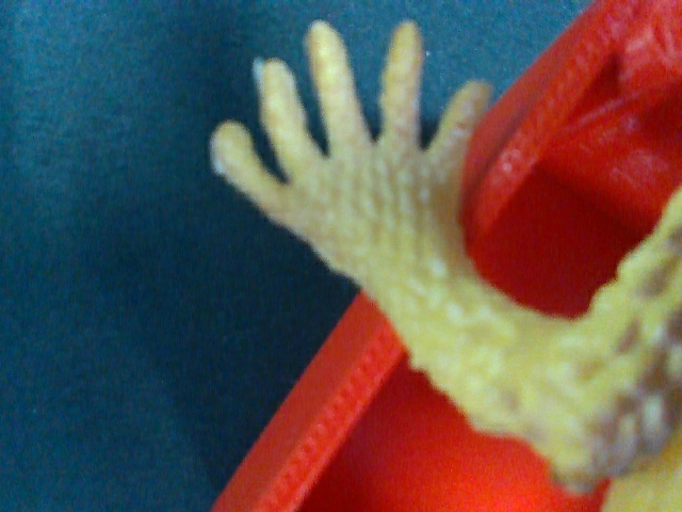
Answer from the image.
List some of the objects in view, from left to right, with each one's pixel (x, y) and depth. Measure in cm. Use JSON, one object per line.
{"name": "red plastic container", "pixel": [581, 158], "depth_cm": 11.7}
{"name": "yellow toy lizard", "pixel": [598, 393], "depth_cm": 4.0}

